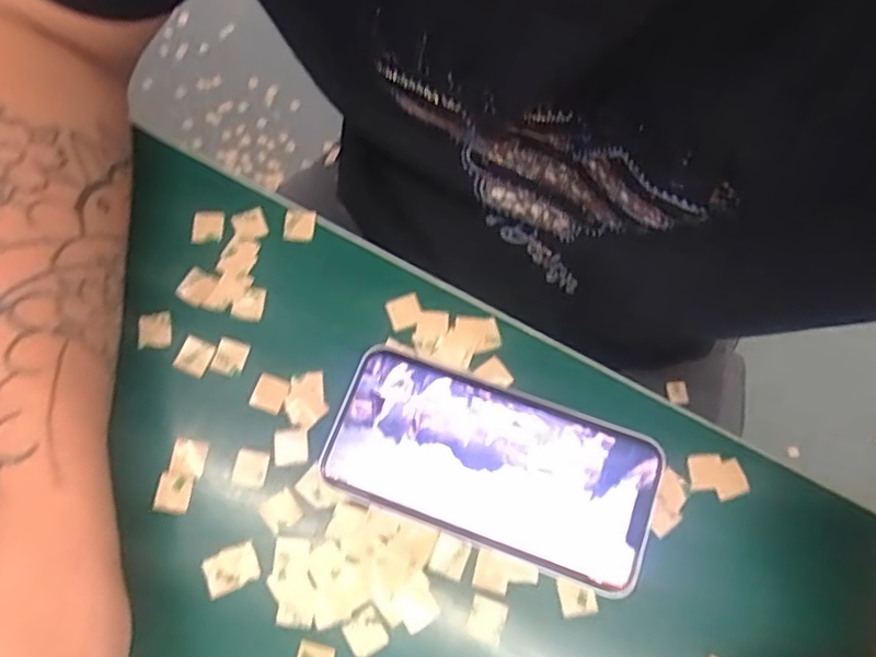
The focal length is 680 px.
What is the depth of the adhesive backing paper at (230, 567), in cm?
29.7
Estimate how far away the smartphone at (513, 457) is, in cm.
30.9
